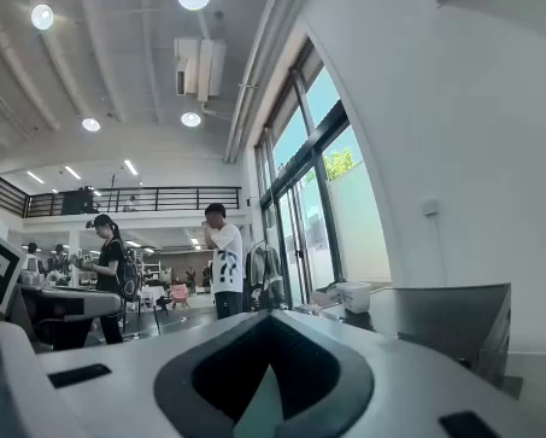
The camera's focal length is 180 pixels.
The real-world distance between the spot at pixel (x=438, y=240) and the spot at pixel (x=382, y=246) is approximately sixty-eight centimetres.
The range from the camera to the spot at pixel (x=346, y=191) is one hundred eighty-nine centimetres.
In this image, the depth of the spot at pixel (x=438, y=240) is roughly eighty-one centimetres.
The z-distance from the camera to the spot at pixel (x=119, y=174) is four hundred centimetres.
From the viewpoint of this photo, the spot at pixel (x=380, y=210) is one hundred twenty centimetres away.
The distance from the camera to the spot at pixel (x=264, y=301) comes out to three hundred twenty-two centimetres.
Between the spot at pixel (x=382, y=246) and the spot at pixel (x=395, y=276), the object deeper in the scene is the spot at pixel (x=382, y=246).
